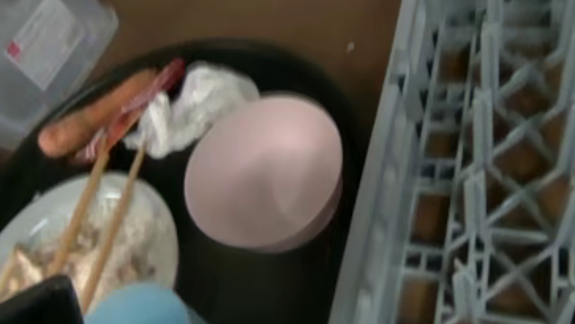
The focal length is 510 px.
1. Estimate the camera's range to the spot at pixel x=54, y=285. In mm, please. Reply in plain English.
I'd estimate 94 mm.
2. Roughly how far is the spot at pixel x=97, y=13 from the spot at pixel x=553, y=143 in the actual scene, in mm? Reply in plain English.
Approximately 483 mm.
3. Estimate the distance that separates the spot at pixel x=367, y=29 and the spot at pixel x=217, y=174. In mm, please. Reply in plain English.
200 mm or so.
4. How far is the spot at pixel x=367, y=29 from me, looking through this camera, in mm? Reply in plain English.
Looks like 475 mm.
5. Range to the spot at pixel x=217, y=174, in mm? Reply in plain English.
Approximately 406 mm.
